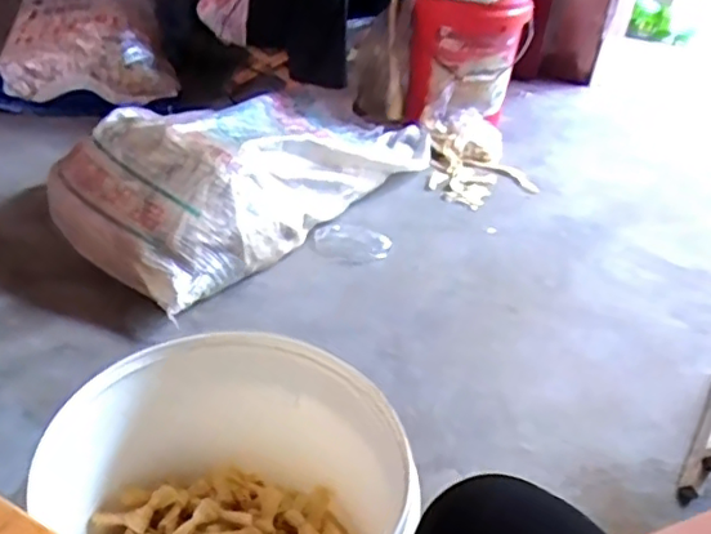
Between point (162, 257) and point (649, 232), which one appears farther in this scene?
point (649, 232)

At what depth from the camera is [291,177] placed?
143.1 cm

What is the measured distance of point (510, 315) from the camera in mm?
1371

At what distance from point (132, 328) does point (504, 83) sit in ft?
3.952

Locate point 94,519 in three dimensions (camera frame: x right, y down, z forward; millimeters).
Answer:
(-245, 236, 674)

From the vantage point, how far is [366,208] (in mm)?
1601

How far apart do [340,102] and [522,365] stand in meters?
0.993

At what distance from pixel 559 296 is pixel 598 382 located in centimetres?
24.3

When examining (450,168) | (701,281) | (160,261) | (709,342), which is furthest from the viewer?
(450,168)

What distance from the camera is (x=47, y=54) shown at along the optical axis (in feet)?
6.202

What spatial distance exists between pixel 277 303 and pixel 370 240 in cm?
29.6

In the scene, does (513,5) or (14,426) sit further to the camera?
(513,5)

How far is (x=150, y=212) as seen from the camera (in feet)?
4.113

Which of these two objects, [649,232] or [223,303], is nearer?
[223,303]

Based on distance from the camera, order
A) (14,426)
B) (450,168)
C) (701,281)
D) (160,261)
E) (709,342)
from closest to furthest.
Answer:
(14,426) < (160,261) < (709,342) < (701,281) < (450,168)

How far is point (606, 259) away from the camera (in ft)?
5.123

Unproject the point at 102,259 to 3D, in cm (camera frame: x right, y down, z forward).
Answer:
(-45.4, -1.3, 128.7)

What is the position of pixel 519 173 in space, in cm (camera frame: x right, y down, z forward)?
(42.8, -24.3, 187.0)

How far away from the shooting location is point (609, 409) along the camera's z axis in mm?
1190

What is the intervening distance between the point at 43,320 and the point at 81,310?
0.066 meters

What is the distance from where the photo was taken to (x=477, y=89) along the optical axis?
77.89 inches

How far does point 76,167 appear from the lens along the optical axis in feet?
4.491

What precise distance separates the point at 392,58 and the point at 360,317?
3.190 ft
